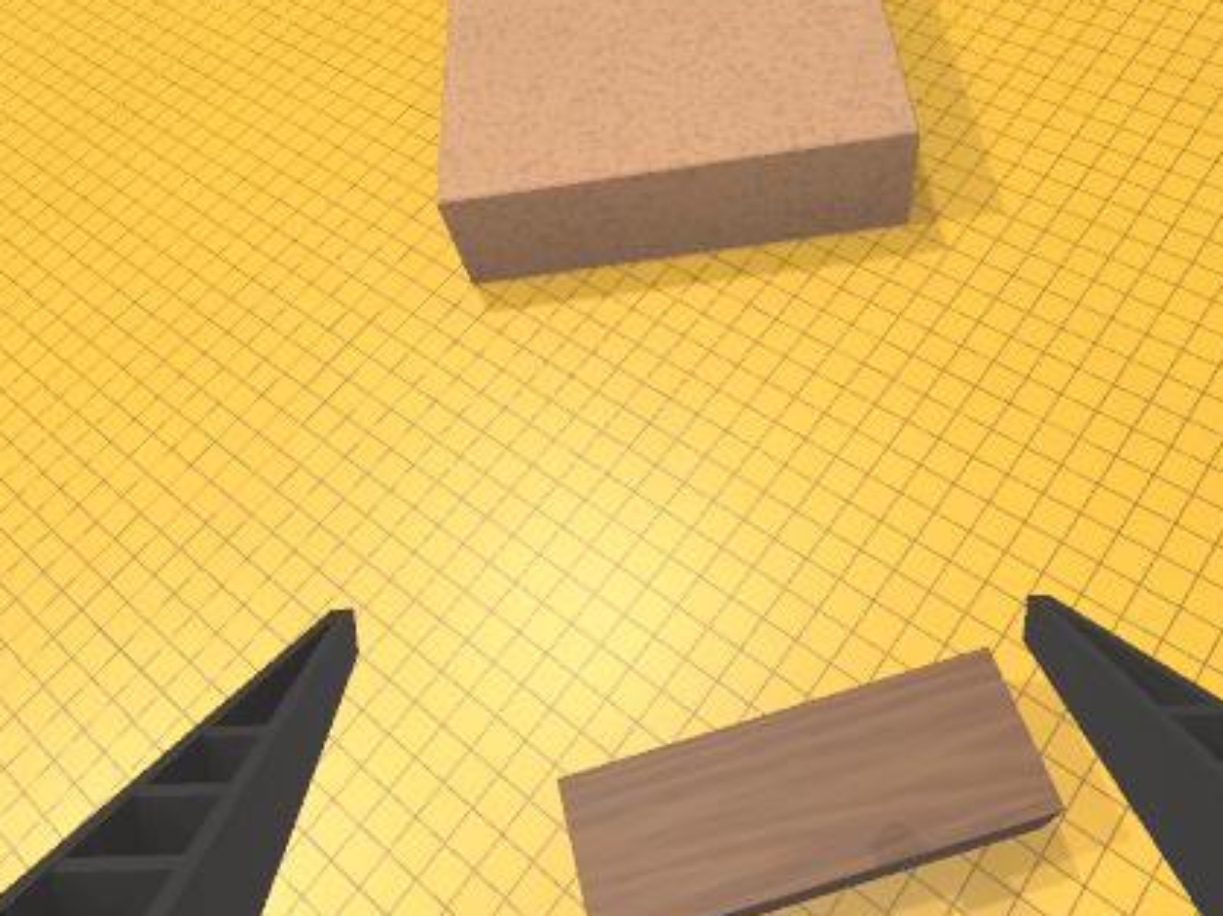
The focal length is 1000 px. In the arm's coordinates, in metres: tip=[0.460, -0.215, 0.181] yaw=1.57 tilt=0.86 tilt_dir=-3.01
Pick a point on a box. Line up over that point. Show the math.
Box: at (669, 77)
Where the gripper would land if lowered straight down: (733, 773)
Gap right in the image ≈ -0.003 m
Gap up in the image ≈ 0.196 m
Image right, in the arm's axes = (cos(yaw), sin(yaw)) = (cos(1.57), sin(1.57)) = (0.001, 1.000)
Image up, in the arm's axes = (-sin(yaw), cos(yaw)) = (-1.000, 0.001)
Move = gap right * image right + gap up * image up = -0.003 * (0.001, 1.000) + 0.196 * (-1.000, 0.001) = (-0.196, -0.003) m
Target = tip + move = (0.460, -0.215) + (-0.196, -0.003) = (0.264, -0.218) m
Length of the move = sqrt((-0.196)^2 + (-0.003)^2) = 0.196 m
Lined up to begin with (within 0.02 m)? 0.196 >= 0.02, so no
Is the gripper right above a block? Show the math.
Block: at (804, 803)
Where the gripper would land if lowered straight down: (733, 773)
Gap right in the image ≈ 0.014 m
Gap up in the image ≈ -0.006 m
Image right, in the arm's axes = (cos(yaw), sin(yaw)) = (cos(1.57), sin(1.57)) = (0.001, 1.000)
Image up, in the arm's axes = (-sin(yaw), cos(yaw)) = (-1.000, 0.001)
Move = gap right * image right + gap up * image up = 0.014 * (0.001, 1.000) + (-0.006) * (-1.000, 0.001) = (0.006, 0.014) m
Target = tip + move = (0.460, -0.215) + (0.006, 0.014) = (0.466, -0.201) m
Length of the move = sqrt(0.006^2 + 0.014^2) = 0.015 m
Lined up (within 0.02 m)? 0.015 < 0.02, so yes
